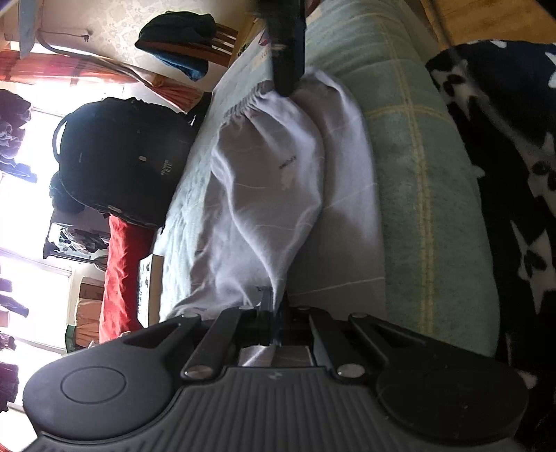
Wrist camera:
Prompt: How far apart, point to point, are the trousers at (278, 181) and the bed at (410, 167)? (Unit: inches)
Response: 4 inches

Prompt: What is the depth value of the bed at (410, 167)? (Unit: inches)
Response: 5 inches

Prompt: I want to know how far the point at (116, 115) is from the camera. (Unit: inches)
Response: 22 inches

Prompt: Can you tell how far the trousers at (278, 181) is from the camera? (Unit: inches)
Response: 7 inches

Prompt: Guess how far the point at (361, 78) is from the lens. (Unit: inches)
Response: 6 inches

